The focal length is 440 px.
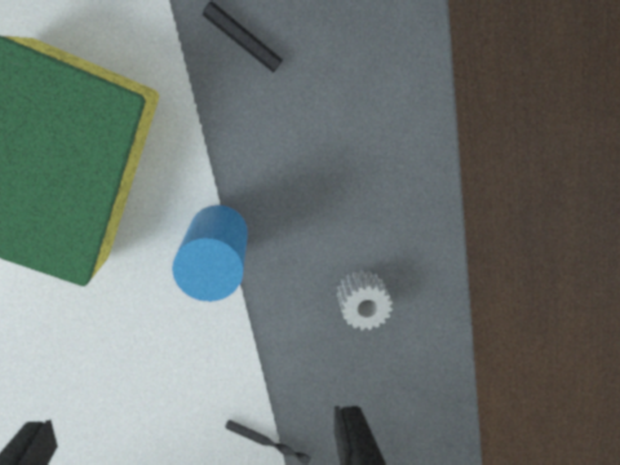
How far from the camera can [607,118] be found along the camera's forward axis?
1.115m

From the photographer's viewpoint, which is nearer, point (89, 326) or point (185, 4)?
point (185, 4)

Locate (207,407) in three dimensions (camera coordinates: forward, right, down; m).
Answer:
(0.302, -0.071, 0.121)

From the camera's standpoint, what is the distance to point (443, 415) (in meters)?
0.324

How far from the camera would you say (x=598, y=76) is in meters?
1.076

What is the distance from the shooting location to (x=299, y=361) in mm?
296

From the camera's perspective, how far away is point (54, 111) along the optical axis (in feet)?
0.627

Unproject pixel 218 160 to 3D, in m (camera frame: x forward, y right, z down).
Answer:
(0.242, -0.051, -0.039)

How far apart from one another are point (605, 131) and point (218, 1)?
1.190 meters

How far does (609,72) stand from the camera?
3.528ft

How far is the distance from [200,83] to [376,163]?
10.4cm

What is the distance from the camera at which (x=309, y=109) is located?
0.237 meters

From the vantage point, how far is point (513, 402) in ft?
4.678

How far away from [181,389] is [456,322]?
187 mm

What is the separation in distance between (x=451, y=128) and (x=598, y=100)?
1.069 metres

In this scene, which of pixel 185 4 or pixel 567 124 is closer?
pixel 185 4

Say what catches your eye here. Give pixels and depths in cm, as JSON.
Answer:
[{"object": "cylinder", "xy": [212, 255], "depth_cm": 20.7}, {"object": "gear", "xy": [367, 309], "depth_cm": 27.2}, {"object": "sponge", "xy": [51, 158], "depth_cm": 19.8}]
